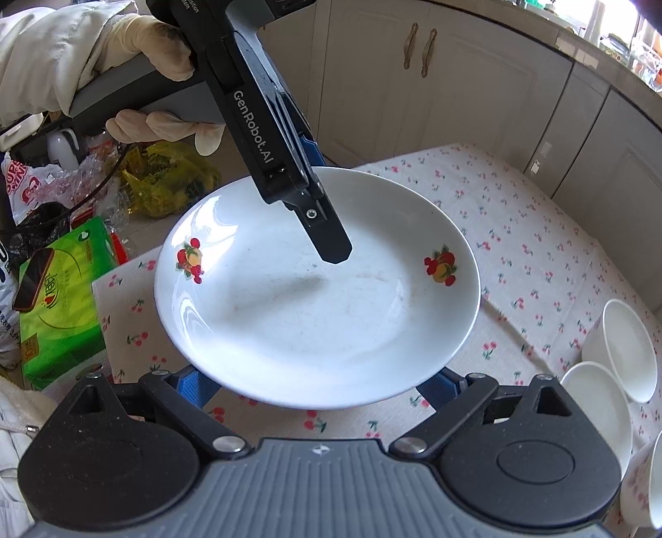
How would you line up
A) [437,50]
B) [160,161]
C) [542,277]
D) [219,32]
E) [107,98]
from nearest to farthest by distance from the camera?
1. [219,32]
2. [107,98]
3. [542,277]
4. [437,50]
5. [160,161]

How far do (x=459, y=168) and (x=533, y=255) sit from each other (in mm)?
165

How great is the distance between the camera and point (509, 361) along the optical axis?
219 mm

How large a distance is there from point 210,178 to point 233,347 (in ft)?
3.50

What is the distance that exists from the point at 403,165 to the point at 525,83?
1.371 feet

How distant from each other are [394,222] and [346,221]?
3.0 cm

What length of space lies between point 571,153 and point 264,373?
69.2 cm

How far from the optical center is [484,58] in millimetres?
472

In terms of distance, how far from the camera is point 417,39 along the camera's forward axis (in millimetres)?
572

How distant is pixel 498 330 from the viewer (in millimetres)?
237

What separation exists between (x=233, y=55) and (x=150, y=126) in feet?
0.26

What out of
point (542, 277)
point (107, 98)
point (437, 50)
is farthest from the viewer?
point (437, 50)

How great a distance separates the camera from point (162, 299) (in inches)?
4.66

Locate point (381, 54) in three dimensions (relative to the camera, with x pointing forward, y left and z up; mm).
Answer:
(685, -171, 648)

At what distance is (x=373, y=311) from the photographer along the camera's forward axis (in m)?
0.16

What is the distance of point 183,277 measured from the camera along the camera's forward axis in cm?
14.1

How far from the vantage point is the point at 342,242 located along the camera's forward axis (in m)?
0.16

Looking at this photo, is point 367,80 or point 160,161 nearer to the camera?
point 367,80

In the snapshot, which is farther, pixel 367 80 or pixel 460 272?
pixel 367 80

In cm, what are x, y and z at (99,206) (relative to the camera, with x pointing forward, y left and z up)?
(75.0, 68.0, 23.6)

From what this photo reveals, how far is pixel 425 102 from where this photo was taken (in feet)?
2.22

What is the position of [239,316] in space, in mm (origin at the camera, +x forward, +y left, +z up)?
(150, 40, -16)
